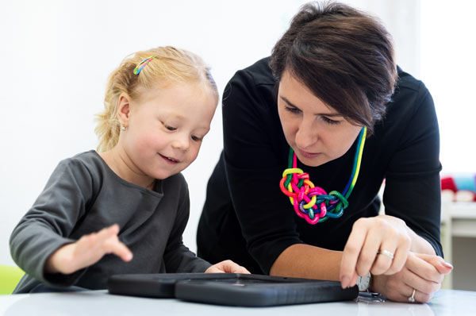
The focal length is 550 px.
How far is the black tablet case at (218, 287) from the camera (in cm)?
67.0
